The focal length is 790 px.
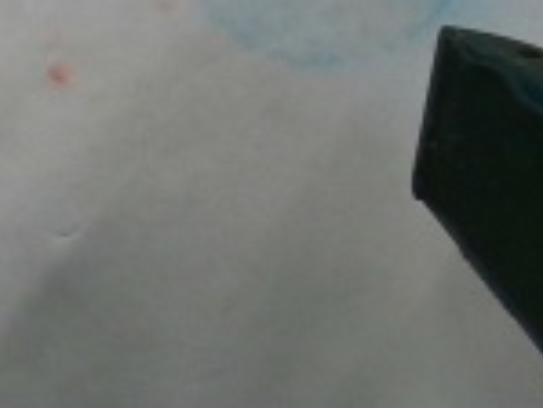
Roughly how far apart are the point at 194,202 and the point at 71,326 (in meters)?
0.027

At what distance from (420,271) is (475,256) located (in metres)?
0.018

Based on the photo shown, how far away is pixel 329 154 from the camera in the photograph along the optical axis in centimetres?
13.0

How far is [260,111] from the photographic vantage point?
0.132m

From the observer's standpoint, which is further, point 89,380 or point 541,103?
point 89,380

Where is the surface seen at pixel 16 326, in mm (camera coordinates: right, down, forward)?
(-38, 19, 116)

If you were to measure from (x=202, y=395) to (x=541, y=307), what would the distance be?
0.046 m

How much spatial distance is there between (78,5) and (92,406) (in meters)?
0.072

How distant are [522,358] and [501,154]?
36 mm

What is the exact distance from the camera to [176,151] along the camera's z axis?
0.129m

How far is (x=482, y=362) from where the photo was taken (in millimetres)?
118

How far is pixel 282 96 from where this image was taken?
0.133m

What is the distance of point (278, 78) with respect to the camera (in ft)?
0.443

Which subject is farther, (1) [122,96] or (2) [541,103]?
(1) [122,96]

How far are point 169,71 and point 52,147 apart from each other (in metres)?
0.024

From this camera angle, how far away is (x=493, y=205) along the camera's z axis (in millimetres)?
98

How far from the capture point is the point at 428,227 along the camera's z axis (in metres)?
0.125

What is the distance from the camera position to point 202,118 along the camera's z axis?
0.431 ft

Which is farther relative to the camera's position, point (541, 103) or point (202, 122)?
point (202, 122)

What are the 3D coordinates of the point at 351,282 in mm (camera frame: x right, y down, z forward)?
(11, 11, 121)

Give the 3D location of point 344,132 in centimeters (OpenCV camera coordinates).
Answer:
(1.1, -1.2, 13.1)
